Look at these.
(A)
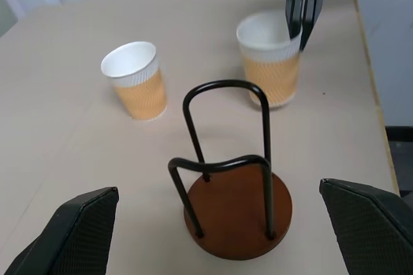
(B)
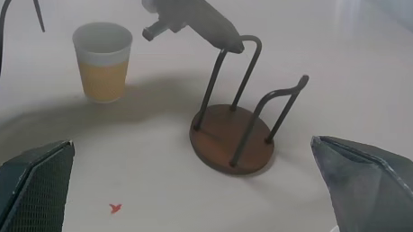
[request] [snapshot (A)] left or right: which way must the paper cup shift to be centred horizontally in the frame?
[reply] Right
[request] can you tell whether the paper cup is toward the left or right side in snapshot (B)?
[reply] Left
